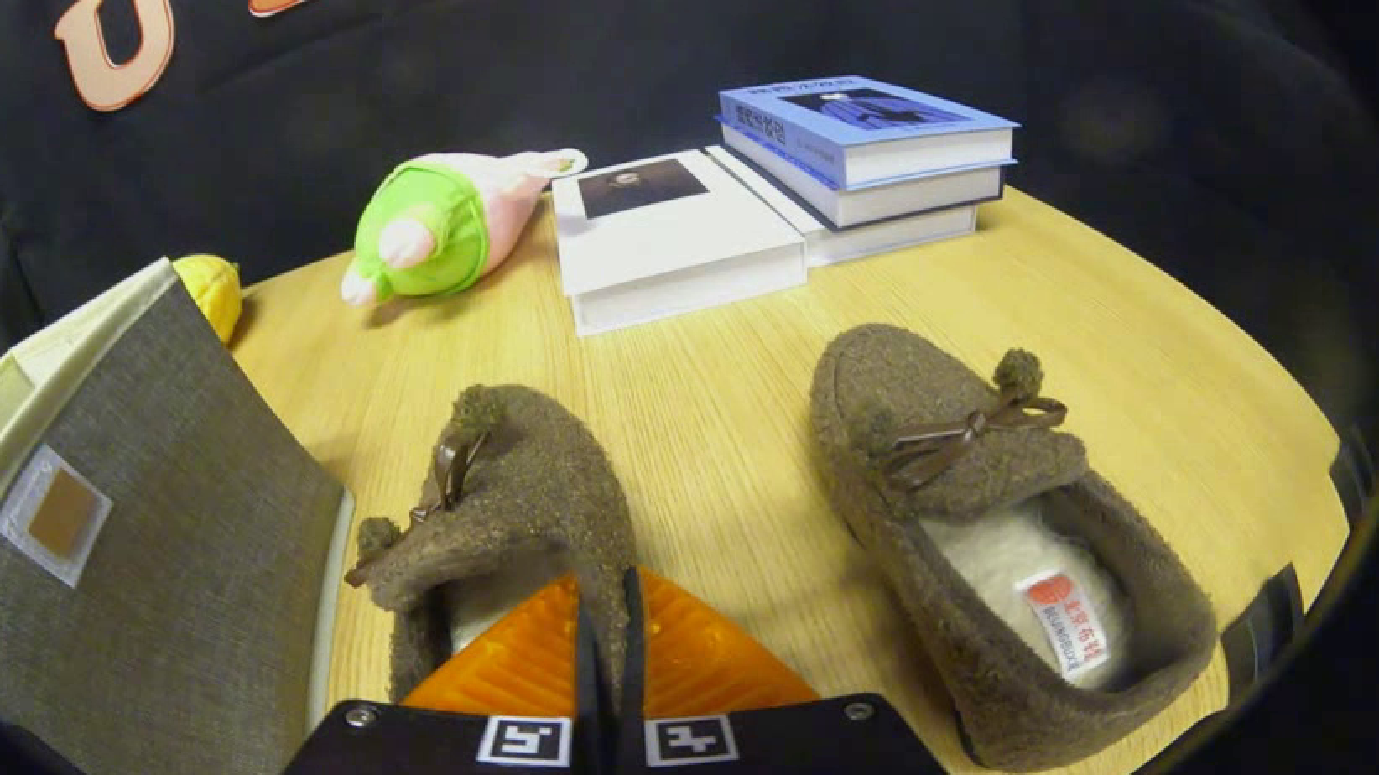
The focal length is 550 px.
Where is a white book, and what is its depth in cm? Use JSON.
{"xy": [675, 244], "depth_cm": 37.2}
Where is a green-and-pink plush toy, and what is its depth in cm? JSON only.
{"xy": [443, 218], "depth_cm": 37.7}
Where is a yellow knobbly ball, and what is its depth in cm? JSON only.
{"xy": [205, 274], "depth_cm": 45.2}
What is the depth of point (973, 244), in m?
0.364
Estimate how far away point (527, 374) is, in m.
0.338
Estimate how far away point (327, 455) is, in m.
0.306
